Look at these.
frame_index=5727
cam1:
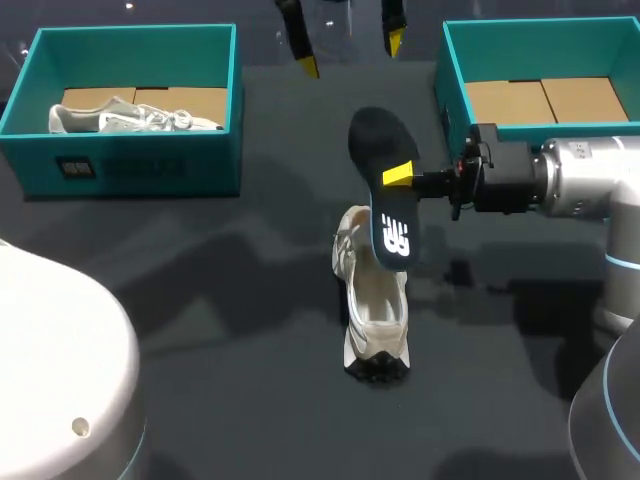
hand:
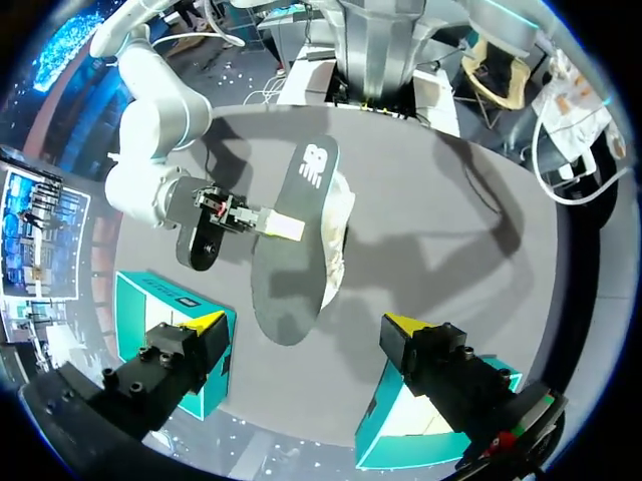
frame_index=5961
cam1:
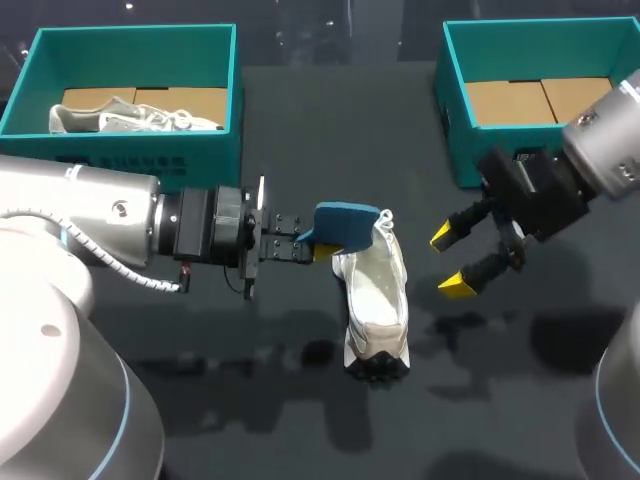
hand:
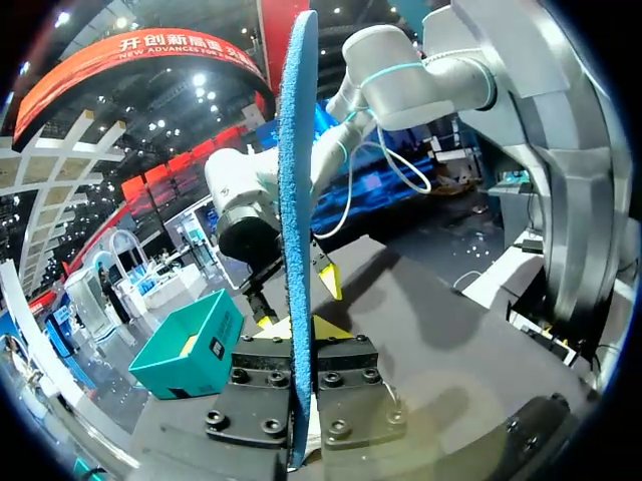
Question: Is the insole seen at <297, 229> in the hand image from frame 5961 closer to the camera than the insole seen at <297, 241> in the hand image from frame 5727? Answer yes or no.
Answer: Yes

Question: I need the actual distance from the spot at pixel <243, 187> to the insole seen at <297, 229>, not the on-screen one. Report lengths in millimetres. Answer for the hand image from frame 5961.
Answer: 281

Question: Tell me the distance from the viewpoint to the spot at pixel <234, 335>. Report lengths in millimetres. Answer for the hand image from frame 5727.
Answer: 490

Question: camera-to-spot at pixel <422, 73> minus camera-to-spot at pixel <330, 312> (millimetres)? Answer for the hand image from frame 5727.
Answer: 275

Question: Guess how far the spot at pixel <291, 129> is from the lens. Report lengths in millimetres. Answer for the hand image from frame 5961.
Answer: 58

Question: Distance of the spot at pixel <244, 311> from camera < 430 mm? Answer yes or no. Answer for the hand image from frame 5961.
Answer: No

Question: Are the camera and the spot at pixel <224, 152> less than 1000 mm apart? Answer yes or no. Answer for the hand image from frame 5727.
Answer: Yes

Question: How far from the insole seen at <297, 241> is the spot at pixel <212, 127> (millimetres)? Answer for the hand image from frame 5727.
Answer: 598

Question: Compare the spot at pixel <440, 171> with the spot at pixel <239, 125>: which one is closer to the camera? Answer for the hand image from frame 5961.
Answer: spot at pixel <440, 171>

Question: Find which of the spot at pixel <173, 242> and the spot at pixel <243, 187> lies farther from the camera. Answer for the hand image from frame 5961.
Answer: spot at pixel <173, 242>

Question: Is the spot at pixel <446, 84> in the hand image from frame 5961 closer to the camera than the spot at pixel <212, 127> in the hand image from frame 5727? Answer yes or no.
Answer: Yes

